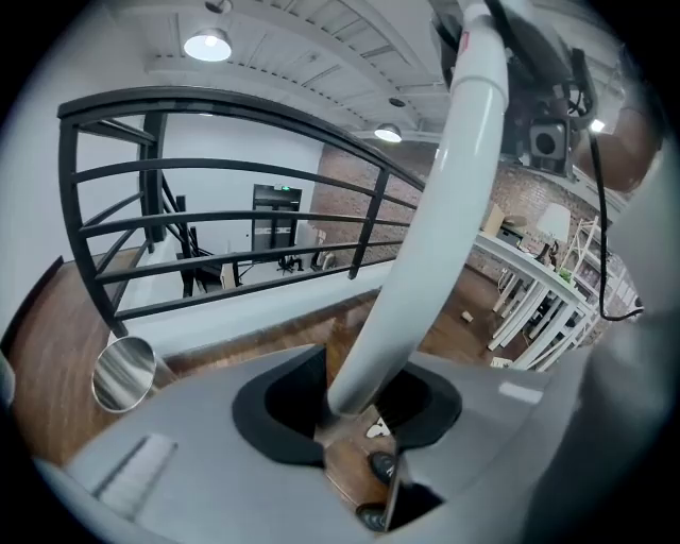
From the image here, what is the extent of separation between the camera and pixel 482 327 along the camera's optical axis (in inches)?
48.25

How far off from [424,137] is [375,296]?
3863 millimetres

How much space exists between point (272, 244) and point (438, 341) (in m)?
6.043

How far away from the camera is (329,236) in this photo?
5.741 m

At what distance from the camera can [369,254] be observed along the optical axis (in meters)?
4.392

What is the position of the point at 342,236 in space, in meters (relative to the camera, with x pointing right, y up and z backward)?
(0.025, 0.919, -5.309)

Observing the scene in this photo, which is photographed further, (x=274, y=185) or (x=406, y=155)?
(x=274, y=185)

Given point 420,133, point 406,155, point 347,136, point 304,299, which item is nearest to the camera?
point 347,136

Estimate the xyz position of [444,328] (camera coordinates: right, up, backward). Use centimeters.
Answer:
(83.2, -52.9, -111.6)

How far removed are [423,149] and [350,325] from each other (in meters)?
4.050

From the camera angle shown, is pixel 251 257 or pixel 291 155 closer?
pixel 251 257

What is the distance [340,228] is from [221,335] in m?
4.991

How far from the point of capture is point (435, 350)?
90.6 cm

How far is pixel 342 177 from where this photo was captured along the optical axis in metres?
4.762

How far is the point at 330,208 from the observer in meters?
5.372

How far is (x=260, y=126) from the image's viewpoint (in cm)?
331.3

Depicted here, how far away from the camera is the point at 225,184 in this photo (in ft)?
11.817

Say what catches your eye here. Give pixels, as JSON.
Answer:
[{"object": "black railing", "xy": [211, 211]}, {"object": "white pole", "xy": [424, 244]}]
